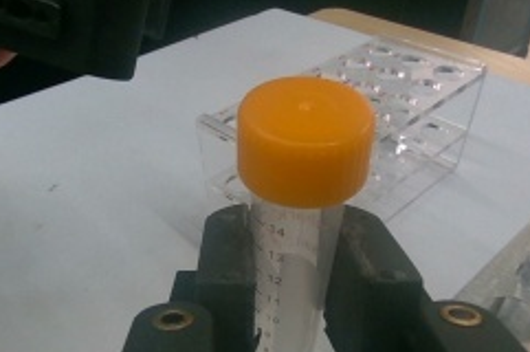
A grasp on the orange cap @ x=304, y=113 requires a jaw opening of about 1.8cm.
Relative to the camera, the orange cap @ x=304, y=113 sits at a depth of 6.5cm.
